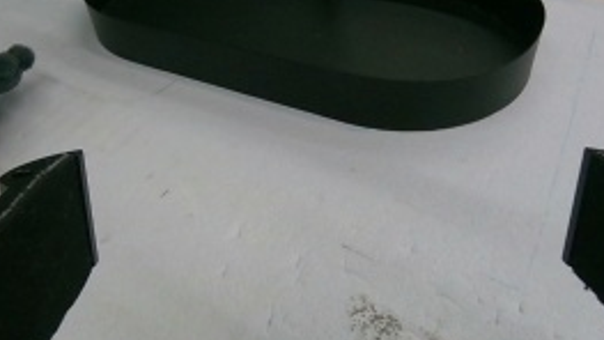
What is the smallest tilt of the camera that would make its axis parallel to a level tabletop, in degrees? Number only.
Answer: 44
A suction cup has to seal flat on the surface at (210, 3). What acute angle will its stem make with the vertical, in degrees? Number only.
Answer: 1
